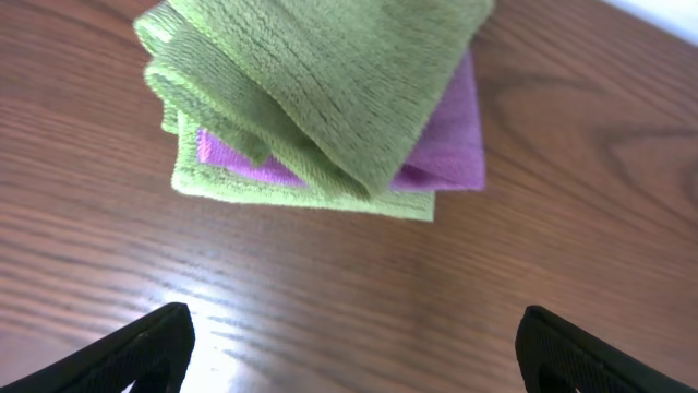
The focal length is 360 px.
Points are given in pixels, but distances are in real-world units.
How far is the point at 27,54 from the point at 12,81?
19 millimetres

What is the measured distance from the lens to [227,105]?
0.143m

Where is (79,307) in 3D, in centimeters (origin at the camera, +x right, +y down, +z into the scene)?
(-17.8, 7.2, 22.9)

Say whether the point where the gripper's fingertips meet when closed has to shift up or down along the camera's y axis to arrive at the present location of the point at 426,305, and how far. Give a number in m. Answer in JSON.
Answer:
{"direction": "down", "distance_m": 0.049}

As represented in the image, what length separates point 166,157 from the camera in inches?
9.11

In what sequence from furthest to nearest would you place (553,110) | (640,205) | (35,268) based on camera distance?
(640,205)
(553,110)
(35,268)

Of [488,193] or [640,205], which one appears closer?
[488,193]

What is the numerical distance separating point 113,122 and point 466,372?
1.032 ft

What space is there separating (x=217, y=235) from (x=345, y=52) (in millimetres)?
150

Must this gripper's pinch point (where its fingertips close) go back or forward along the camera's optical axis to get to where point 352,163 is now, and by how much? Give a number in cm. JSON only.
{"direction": "forward", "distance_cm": 5.8}

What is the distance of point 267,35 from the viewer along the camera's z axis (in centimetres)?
14.8

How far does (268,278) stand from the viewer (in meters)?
0.250

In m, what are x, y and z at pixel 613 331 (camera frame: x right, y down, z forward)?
(0.229, 0.117, 0.307)

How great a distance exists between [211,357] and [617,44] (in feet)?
1.296

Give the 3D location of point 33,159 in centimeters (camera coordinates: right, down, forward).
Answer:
(-19.8, -2.3, 21.7)

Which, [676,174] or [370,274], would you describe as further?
[676,174]

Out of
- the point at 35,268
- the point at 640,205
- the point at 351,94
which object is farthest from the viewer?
the point at 640,205

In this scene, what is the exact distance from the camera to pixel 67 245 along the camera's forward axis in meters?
0.225

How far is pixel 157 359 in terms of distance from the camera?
8.1 centimetres

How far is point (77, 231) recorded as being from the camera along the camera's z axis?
0.225 metres

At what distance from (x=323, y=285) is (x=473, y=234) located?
0.122 meters

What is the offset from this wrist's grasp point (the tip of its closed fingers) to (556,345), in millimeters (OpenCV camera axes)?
(45, -2, -19)

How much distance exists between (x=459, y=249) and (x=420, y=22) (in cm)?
16.9

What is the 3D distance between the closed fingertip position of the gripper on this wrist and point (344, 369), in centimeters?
19.5

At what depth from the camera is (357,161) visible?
0.506 ft

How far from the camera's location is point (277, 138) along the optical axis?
152 mm

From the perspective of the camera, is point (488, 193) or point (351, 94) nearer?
point (351, 94)
